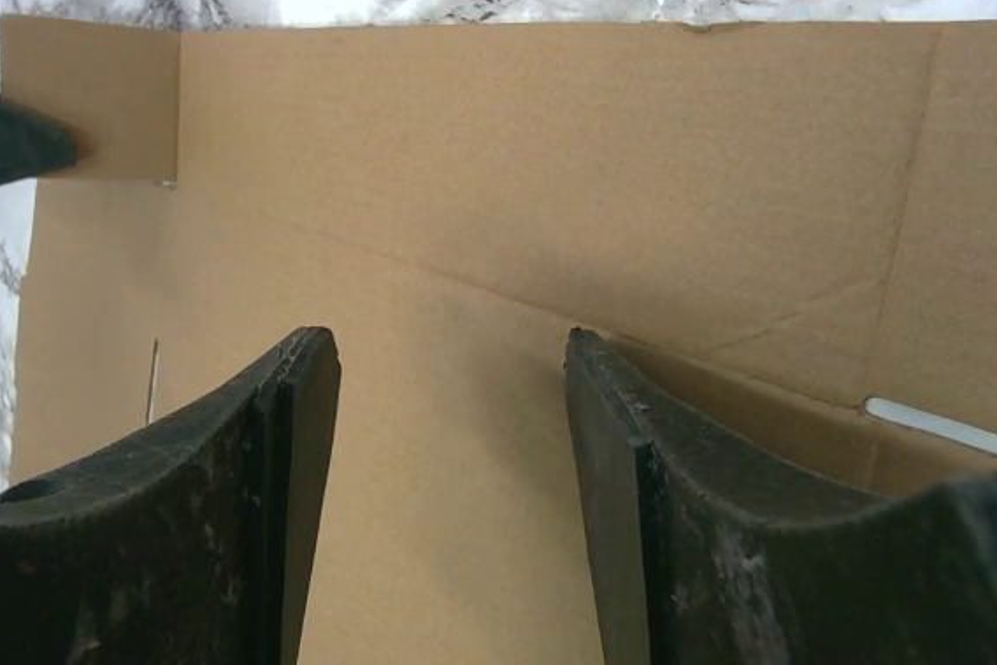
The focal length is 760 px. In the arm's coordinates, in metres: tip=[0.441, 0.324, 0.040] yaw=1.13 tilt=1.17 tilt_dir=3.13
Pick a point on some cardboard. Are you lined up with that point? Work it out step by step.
Cardboard: at (857, 213)
Going straight down, the gripper lands at: (527, 344)
Gap right in the image ≈ 0.069 m
Gap up in the image ≈ 0.019 m
Image right, in the arm's axes = (cos(yaw), sin(yaw)) = (cos(1.13), sin(1.13)) = (0.427, 0.904)
Image up, in the arm's axes = (-sin(yaw), cos(yaw)) = (-0.904, 0.427)
Move = gap right × image right + gap up × image up = 0.069 × (0.427, 0.904) + 0.019 × (-0.904, 0.427) = (0.012, 0.070) m
New position = tip + move = (0.441, 0.324) + (0.012, 0.070) = (0.453, 0.394) m
Distance to move = √(0.012² + 0.070²) = 0.071 m
Lined up (within 0.02 m)? 0.071 ≥ 0.02, so no
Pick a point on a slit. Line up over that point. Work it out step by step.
Slit: at (892, 411)
Going straight down, the gripper lands at: (527, 344)
Gap right in the image ≈ 0.072 m
Gap up in the image ≈ -0.011 m
Image right, in the arm's axes = (cos(yaw), sin(yaw)) = (cos(1.13), sin(1.13)) = (0.427, 0.904)
Image up, in the arm's axes = (-sin(yaw), cos(yaw)) = (-0.904, 0.427)
Move = gap right × image right + gap up × image up = 0.072 × (0.427, 0.904) + (-0.011) × (-0.904, 0.427) = (0.041, 0.060) m
New position = tip + move = (0.441, 0.324) + (0.041, 0.060) = (0.482, 0.384) m
Distance to move = √(0.041² + 0.060²) = 0.073 m
Lined up to begin with (within 0.02 m)? 0.073 ≥ 0.02, so no
